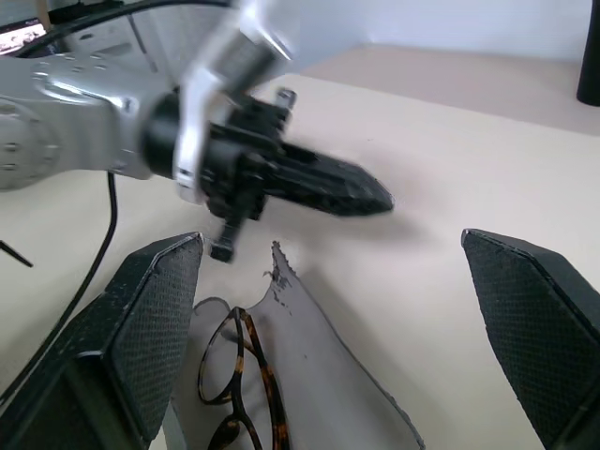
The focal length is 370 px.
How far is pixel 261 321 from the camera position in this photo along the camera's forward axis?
252 mm

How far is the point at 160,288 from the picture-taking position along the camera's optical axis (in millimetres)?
74

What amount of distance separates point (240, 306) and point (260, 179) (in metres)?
0.102

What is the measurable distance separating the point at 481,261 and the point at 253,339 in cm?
18.0

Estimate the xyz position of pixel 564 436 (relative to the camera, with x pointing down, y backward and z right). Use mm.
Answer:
(37, -64, 47)

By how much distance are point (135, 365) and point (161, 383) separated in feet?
0.039

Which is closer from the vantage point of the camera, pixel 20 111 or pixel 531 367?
pixel 531 367

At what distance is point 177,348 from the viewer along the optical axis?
0.081m

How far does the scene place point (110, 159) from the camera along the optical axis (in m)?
0.224

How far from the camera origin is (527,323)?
7.3 cm

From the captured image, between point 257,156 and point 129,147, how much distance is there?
7.7 cm

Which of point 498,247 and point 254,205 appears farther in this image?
point 254,205

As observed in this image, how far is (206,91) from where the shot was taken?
196 mm

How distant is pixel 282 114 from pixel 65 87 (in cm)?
12.2

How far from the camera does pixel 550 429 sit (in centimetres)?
6.6

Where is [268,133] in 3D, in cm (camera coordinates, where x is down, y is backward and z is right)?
(-5.3, -21.7, -1.5)

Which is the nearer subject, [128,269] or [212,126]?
[128,269]

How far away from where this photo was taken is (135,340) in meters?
0.063

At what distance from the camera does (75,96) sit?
0.195 metres

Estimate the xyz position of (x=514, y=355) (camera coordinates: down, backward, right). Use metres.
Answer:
(0.028, -0.077, 0.046)

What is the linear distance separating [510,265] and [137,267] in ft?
0.256
